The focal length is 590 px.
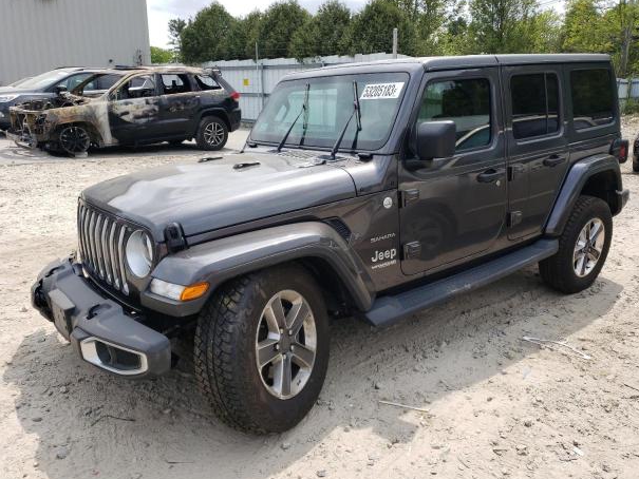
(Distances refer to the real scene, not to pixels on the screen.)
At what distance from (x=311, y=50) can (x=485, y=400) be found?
67.5 ft

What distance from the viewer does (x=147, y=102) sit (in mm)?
11821

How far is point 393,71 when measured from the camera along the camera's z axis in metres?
3.72

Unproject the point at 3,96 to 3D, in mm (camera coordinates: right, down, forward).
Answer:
(-7162, -3246, 13357)

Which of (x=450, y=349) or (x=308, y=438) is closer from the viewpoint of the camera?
(x=308, y=438)

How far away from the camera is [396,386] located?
3.55m

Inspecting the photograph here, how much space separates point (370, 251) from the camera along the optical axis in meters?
3.39

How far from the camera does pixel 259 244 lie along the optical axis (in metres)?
2.82

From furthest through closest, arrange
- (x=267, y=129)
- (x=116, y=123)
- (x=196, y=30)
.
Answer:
(x=196, y=30), (x=116, y=123), (x=267, y=129)

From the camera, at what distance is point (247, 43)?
1167 inches

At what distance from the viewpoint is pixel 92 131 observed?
11.6m

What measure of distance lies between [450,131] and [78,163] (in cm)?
942

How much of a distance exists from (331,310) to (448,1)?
131 ft

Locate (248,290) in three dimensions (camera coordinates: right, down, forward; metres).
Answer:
(-0.34, 0.24, 2.81)

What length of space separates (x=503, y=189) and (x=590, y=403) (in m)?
1.53

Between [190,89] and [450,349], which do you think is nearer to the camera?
[450,349]

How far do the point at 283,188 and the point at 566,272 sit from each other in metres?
2.82

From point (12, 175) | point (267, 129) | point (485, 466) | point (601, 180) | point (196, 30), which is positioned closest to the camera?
point (485, 466)

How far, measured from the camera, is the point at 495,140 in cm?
408

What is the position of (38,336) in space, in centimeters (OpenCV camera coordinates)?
(-198, 68, 414)

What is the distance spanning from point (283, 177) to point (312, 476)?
5.07 feet

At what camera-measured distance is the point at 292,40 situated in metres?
24.0

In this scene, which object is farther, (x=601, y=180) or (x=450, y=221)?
(x=601, y=180)
